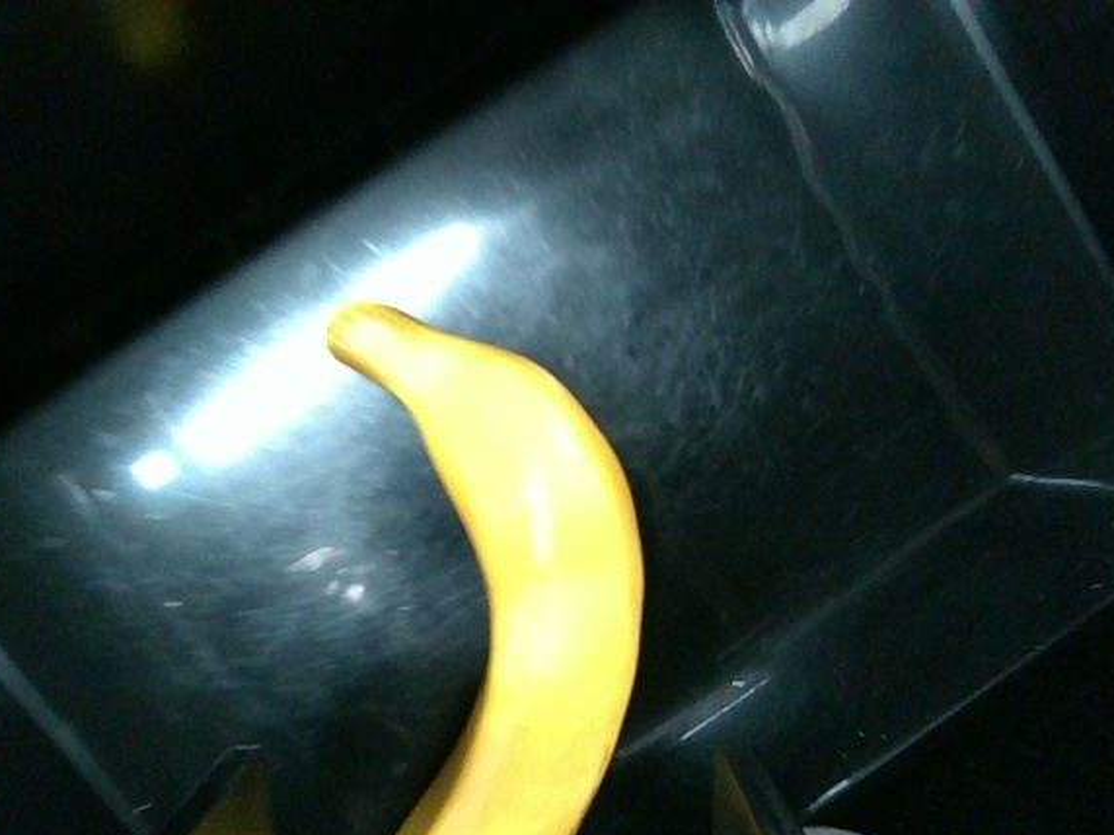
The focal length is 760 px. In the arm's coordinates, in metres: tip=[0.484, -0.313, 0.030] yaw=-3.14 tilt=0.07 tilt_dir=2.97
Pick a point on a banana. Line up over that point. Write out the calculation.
Banana: pixel (538, 584)
Spot straight below the gripper: (496, 760)
Offset right in the image ≈ 0.010 m
Offset up in the image ≈ 0.039 m
Image right, in the arm's axes = (cos(yaw), sin(yaw)) = (cos(-3.14), sin(-3.14)) = (-1.000, -0.002)
Image up, in the arm's axes = (-sin(yaw), cos(yaw)) = (0.002, -1.000)
Move = offset right × image right + offset up × image up = 0.010 × (-1.000, -0.002) + 0.039 × (0.002, -1.000) = (-0.010, -0.039) m
Goal = tip + move = (0.484, -0.313) + (-0.010, -0.039) = (0.474, -0.352) m
Distance to move = √((-0.010)² + (-0.039)²) = 0.040 m
Lined up before the move (within 0.02 m)? 0.040 ≥ 0.02, so no
